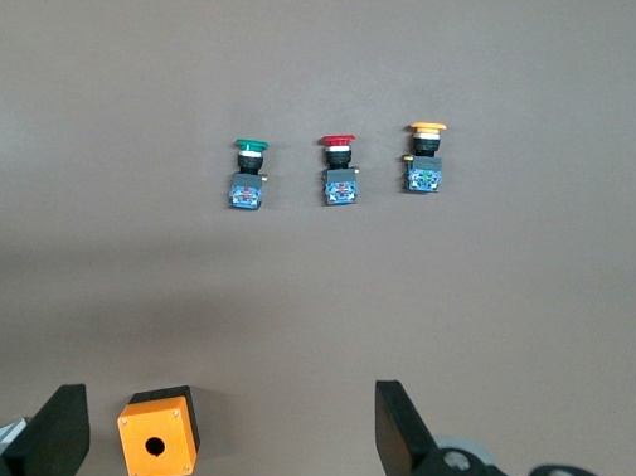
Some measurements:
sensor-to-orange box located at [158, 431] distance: 53.3 centimetres
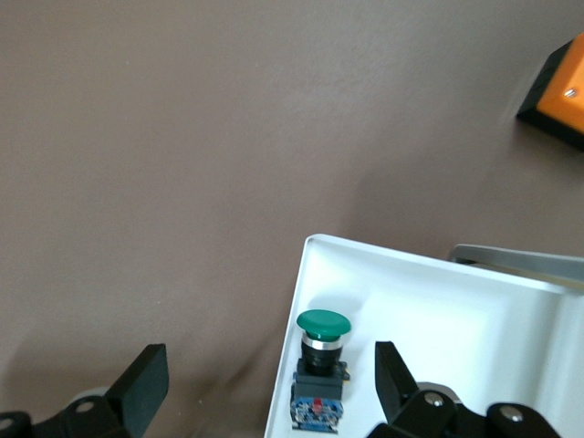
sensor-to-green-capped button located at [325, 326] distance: 23.9 centimetres
